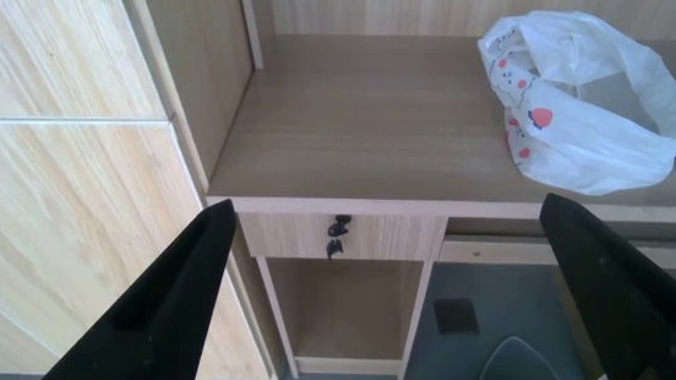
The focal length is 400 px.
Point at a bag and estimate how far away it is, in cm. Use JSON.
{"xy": [598, 115], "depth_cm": 42.9}
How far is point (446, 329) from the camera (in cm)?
103.7
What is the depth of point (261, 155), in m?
0.521
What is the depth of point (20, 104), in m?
0.384
